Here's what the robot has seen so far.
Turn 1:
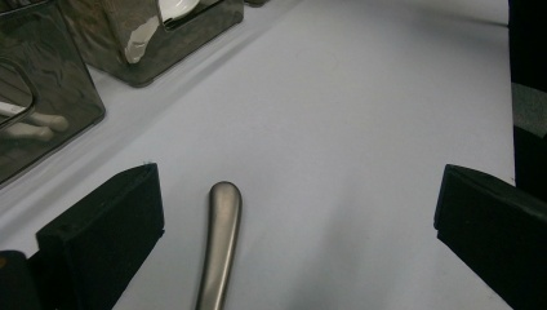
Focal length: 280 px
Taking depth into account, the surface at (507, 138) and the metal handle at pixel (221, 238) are 225 millimeters apart.
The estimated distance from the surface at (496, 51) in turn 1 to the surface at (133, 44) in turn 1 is 358 millimeters.
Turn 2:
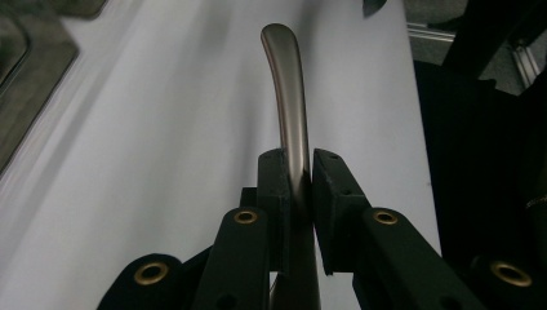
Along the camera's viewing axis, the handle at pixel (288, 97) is 110 millimeters out.
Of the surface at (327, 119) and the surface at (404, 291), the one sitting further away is the surface at (327, 119).
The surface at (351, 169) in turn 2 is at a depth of 182 millimeters.
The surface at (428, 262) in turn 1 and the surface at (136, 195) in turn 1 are 147 millimeters apart.
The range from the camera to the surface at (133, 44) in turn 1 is 195 millimeters.
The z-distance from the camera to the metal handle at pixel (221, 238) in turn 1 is 142 millimeters.
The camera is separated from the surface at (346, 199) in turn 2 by 74 millimeters.
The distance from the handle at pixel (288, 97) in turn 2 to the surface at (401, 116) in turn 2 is 128 millimeters.
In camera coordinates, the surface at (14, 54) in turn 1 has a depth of 134 millimeters.
